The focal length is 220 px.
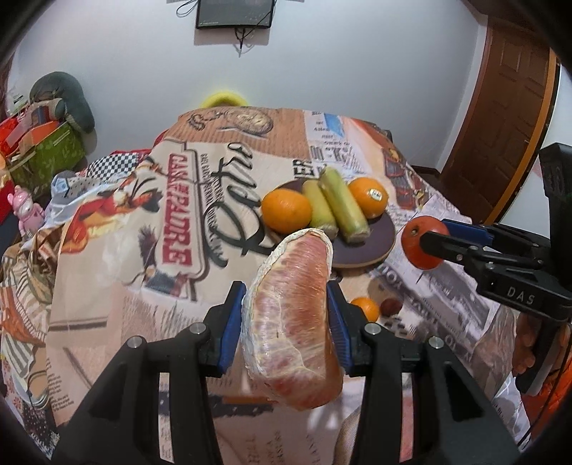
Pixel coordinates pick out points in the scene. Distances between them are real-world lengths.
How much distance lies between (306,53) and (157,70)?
865 millimetres

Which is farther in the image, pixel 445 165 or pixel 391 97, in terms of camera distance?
pixel 445 165

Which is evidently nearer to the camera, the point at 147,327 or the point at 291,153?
the point at 147,327

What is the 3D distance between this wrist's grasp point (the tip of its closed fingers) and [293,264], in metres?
0.02

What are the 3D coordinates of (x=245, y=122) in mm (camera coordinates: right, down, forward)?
(-102, -267, 493)

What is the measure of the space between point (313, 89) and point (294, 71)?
0.17 metres

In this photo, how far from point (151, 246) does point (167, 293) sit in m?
0.07

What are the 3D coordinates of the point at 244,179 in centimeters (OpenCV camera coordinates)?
(-7.1, -8.5, 35.8)

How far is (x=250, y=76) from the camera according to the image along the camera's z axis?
103.2cm

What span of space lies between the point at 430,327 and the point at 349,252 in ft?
0.49

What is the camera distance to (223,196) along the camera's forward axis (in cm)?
31.2

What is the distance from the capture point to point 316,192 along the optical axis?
1.033 feet

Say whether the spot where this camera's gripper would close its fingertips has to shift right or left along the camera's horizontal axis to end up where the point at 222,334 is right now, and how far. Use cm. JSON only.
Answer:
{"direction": "left", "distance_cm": 2.5}

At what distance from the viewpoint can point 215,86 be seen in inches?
40.09

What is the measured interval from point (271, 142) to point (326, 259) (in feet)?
1.39

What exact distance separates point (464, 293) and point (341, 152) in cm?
41.3

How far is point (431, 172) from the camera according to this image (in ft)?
6.33

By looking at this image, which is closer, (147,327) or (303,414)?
(303,414)

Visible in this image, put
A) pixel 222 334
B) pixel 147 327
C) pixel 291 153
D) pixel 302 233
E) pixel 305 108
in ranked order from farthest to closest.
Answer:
pixel 305 108 → pixel 291 153 → pixel 147 327 → pixel 302 233 → pixel 222 334

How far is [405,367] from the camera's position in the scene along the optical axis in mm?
62

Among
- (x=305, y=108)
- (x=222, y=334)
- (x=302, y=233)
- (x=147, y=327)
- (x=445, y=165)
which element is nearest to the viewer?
(x=222, y=334)

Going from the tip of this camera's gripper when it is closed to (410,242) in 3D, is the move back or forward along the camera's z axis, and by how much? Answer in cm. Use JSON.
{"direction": "forward", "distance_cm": 3.6}

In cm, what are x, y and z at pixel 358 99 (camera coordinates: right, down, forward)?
(49.1, -90.0, 126.9)

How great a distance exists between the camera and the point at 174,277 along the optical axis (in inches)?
8.44

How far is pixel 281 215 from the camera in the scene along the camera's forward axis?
0.25 m

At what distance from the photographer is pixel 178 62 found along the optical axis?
2.756 feet

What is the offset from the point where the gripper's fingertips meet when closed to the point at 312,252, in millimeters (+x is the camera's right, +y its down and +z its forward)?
(15, -22, -7)
